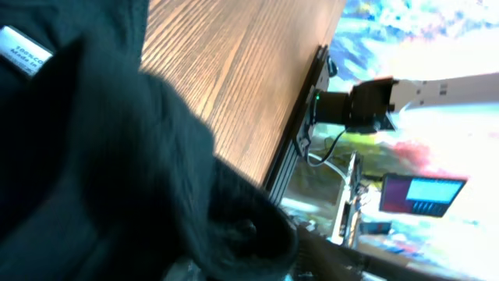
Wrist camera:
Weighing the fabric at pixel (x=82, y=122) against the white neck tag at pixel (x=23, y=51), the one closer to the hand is the fabric.
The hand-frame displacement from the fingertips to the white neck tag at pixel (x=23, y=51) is 11.2 cm left, 5.7 cm up and 6.1 cm forward.
